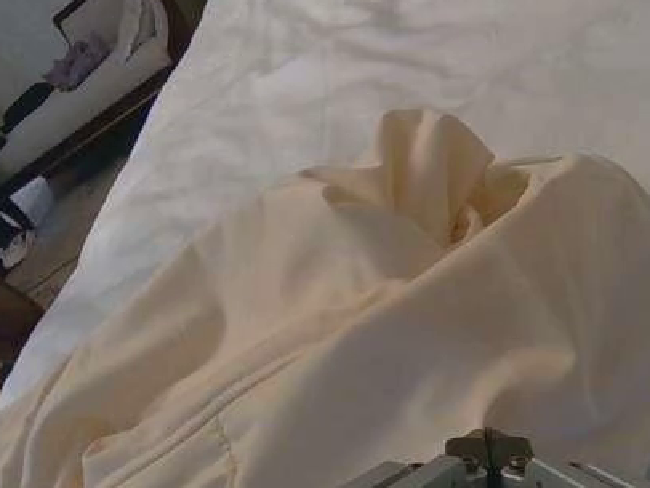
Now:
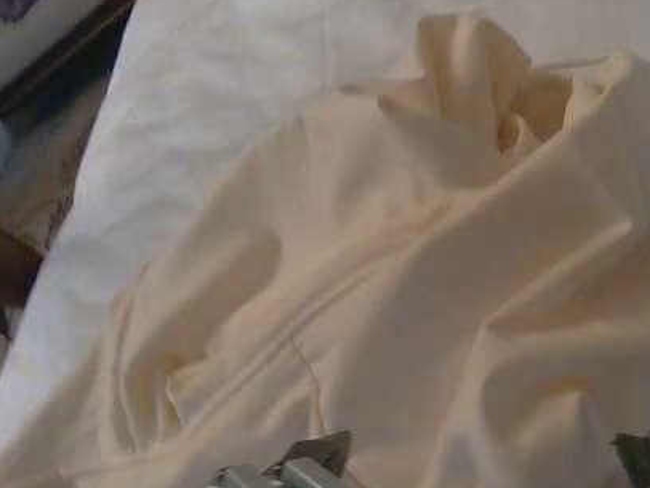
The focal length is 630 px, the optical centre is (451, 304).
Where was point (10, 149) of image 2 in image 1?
[50, 207]
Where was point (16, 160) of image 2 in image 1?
[54, 217]
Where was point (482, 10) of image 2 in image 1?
[467, 105]
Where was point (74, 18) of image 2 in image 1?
[123, 90]
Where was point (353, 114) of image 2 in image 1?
[304, 200]
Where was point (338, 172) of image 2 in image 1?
[288, 254]
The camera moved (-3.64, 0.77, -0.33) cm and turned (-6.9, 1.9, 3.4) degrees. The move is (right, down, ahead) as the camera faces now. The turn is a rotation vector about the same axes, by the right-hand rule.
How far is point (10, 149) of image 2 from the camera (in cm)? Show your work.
Same point in image 1: (50, 207)
Lens distortion: small
Without the rotation = (50, 207) rotated by (6.9, -1.9, -3.4) degrees = (2, 150)
Disparity in x = 2 − 10 = -8 px, too small to triangulate
Estimated depth ≈ 330.5 cm
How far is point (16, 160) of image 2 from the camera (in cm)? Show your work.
Same point in image 1: (54, 217)
Lens distortion: small
Without the rotation = (54, 217) rotated by (6.9, -1.9, -3.4) degrees = (8, 161)
Disparity in x = 8 − 16 = -8 px, too small to triangulate
Estimated depth ≈ 314.6 cm
